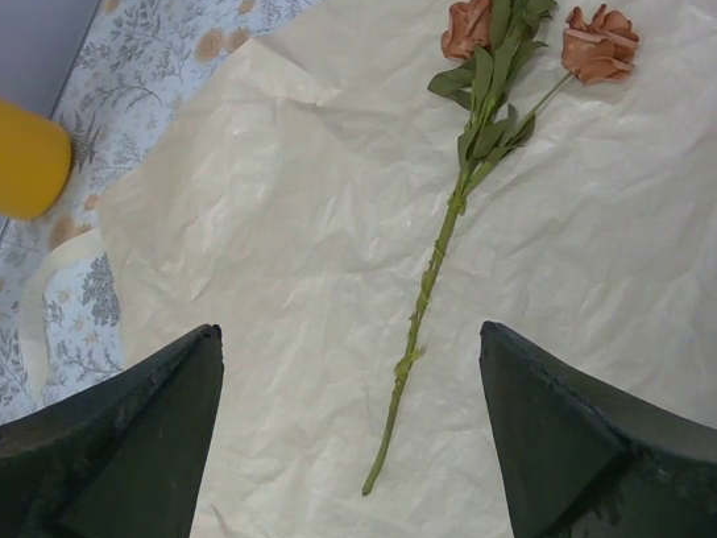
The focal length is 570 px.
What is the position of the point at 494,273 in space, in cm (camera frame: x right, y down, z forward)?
(8.5, 0.3, 35.9)

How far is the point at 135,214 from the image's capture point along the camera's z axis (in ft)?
1.783

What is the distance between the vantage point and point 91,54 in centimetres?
69.6

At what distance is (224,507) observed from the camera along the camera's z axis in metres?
0.419

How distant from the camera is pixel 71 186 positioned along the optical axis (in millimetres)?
641

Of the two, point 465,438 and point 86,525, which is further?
point 465,438

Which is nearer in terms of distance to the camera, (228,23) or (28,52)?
(228,23)

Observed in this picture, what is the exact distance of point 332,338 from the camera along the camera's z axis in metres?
0.410

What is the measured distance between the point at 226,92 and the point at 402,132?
0.172 m

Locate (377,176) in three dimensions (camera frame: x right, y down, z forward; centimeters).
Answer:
(1.4, -6.8, 41.8)

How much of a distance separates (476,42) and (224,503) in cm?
37.3

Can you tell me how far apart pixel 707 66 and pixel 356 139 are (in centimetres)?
23.1

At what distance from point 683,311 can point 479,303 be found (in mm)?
113

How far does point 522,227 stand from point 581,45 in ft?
0.369

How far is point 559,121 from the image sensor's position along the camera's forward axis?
1.186 feet

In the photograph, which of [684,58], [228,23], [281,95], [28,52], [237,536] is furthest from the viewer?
[28,52]

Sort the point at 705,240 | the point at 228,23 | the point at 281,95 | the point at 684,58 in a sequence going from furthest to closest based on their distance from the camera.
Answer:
the point at 228,23
the point at 281,95
the point at 684,58
the point at 705,240

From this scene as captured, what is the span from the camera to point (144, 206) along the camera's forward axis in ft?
1.771

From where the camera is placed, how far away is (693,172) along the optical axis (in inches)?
12.43

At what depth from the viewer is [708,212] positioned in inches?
12.08

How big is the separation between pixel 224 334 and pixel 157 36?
373 millimetres

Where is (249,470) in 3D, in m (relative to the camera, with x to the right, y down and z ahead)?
(-0.080, 0.147, 0.417)

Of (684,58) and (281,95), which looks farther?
(281,95)
